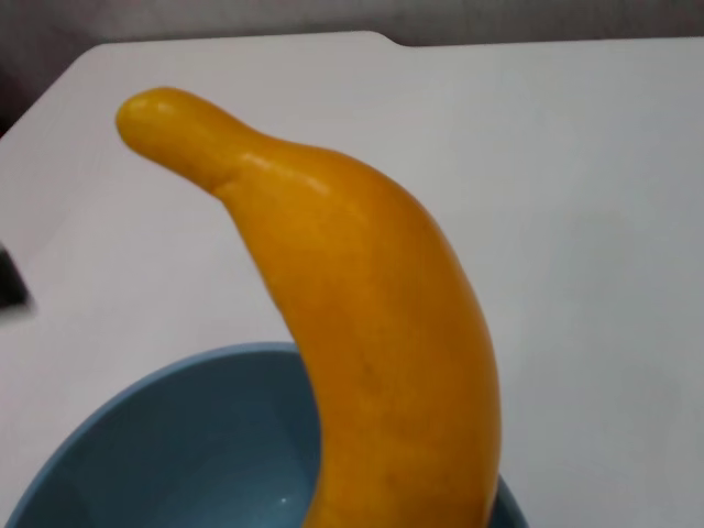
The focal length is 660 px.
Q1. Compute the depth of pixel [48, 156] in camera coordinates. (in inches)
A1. The depth is 25.3 inches.

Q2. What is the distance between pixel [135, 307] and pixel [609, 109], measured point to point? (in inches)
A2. Around 12.9 inches.

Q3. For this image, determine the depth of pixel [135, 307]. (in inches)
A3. Pixel [135, 307] sits about 17.7 inches away.

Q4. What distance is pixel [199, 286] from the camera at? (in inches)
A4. I'd estimate 17.2 inches.

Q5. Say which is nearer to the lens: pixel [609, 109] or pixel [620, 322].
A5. Pixel [620, 322], it seems.

